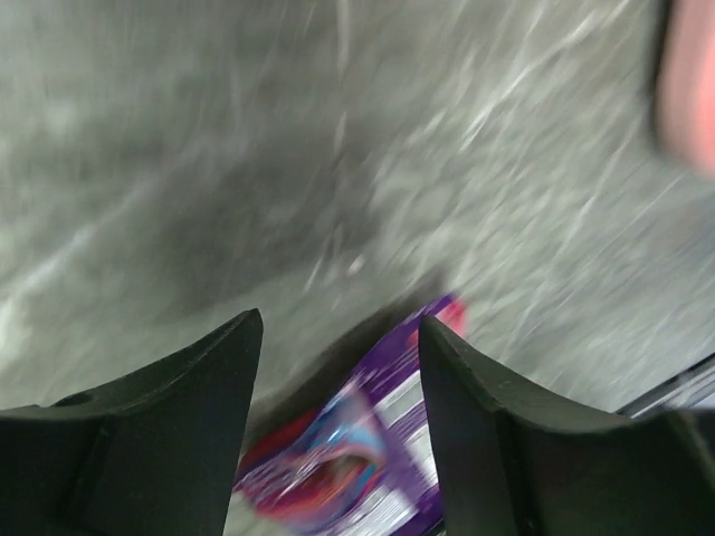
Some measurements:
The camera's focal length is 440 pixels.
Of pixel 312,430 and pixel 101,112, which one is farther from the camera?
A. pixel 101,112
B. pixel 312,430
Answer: B
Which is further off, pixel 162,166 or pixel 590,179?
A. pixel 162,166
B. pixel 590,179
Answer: B
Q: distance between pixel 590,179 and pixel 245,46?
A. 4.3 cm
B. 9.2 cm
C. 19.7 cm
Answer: C
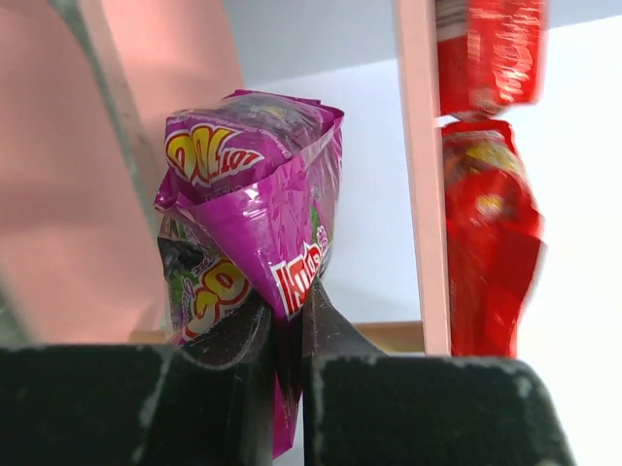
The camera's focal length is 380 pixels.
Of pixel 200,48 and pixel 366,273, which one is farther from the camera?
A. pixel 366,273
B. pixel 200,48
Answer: A
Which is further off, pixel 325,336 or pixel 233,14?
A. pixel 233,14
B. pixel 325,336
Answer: A
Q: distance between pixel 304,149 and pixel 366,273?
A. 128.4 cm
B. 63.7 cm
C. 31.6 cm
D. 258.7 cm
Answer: B
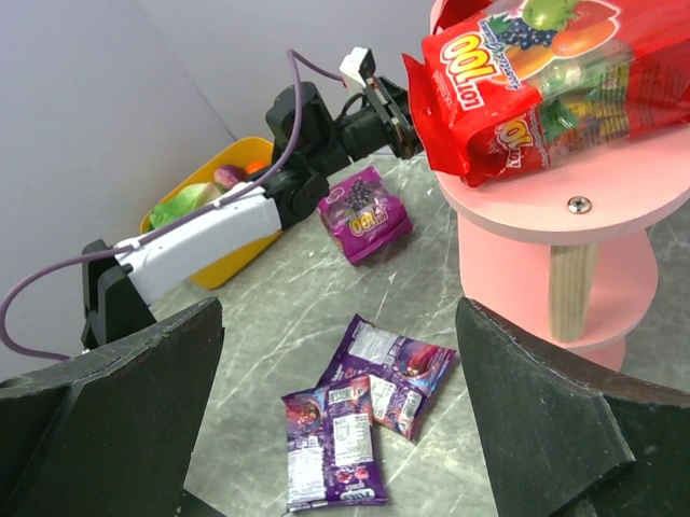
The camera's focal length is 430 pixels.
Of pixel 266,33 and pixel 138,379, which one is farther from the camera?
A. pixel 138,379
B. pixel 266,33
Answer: B
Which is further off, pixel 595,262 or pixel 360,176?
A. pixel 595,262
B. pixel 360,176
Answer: B
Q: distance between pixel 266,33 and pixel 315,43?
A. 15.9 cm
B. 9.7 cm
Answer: B
